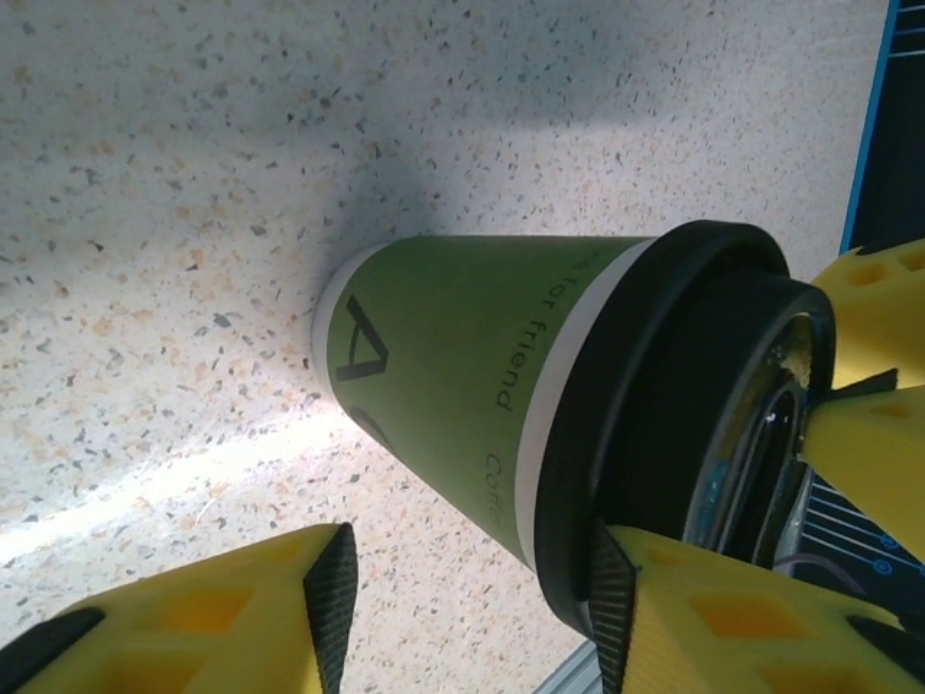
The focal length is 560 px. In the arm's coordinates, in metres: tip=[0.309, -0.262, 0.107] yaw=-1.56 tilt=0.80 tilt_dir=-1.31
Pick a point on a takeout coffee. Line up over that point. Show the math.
Takeout coffee: at (448, 362)
Spot straight below the gripper: (234, 397)
Error right in the picture ≈ 0.018 m
Error up in the picture ≈ 0.023 m
Picture right, in the arm's axes = (cos(yaw), sin(yaw)) = (cos(-1.56), sin(-1.56)) = (0.011, -1.000)
Picture up, in the arm's axes = (-sin(yaw), cos(yaw)) = (1.000, 0.011)
Move = error right × picture right + error up × picture up = 0.018 × (0.011, -1.000) + 0.023 × (1.000, 0.011) = (0.023, -0.018) m
New position = tip + move = (0.309, -0.262) + (0.023, -0.018) = (0.332, -0.280) m
Distance to move = √(0.023² + (-0.018)²) = 0.029 m
Lined up before the move (within 0.02 m)? 0.029 ≥ 0.02, so no
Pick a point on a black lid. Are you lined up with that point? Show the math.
Black lid: at (635, 378)
Spot straight below the gripper: (234, 397)
Error right in the picture ≈ 0.021 m
Error up in the picture ≈ 0.029 m
Picture right, in the arm's axes = (cos(yaw), sin(yaw)) = (cos(-1.56), sin(-1.56)) = (0.011, -1.000)
Picture up, in the arm's axes = (-sin(yaw), cos(yaw)) = (1.000, 0.011)
Move = error right × picture right + error up × picture up = 0.021 × (0.011, -1.000) + 0.029 × (1.000, 0.011) = (0.029, -0.021) m
New position = tip + move = (0.309, -0.262) + (0.029, -0.021) = (0.338, -0.283) m
Distance to move = √(0.029² + (-0.021)²) = 0.036 m
Lined up (within 0.02 m)? 0.036 ≥ 0.02, so no
